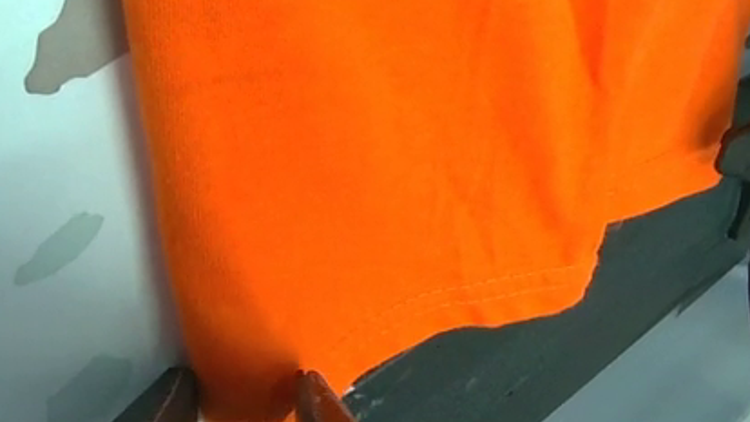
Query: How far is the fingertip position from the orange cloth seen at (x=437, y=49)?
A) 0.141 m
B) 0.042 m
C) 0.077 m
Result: C) 0.077 m
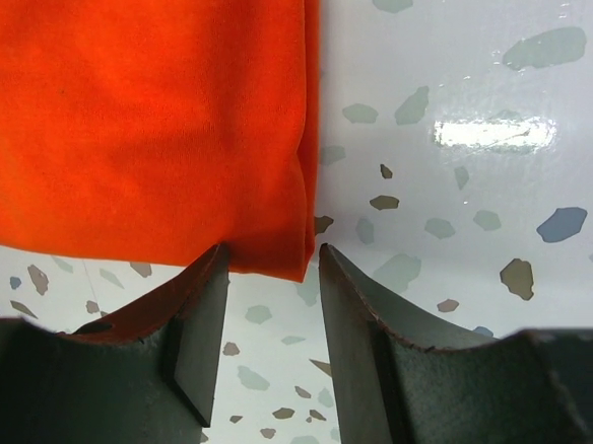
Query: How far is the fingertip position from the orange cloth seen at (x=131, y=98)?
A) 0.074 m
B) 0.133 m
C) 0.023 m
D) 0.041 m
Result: A) 0.074 m
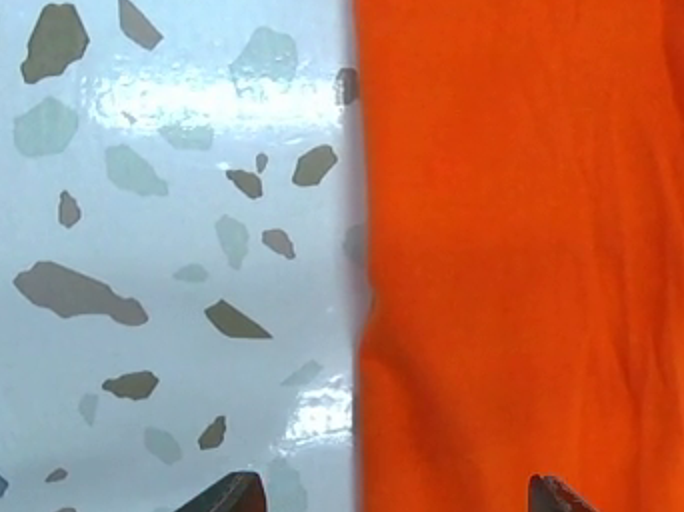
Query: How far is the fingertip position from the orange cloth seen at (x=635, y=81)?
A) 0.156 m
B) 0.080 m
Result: A) 0.156 m
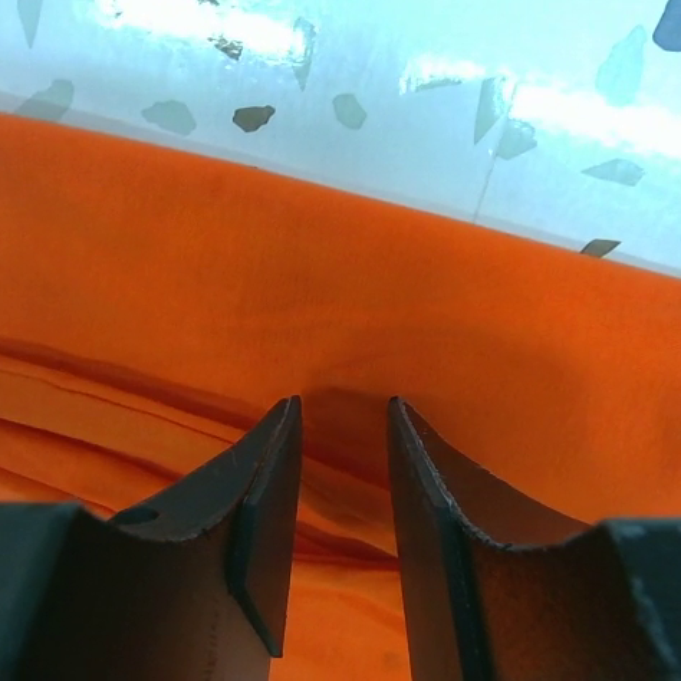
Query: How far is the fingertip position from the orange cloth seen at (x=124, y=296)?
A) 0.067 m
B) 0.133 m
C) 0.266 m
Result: A) 0.067 m
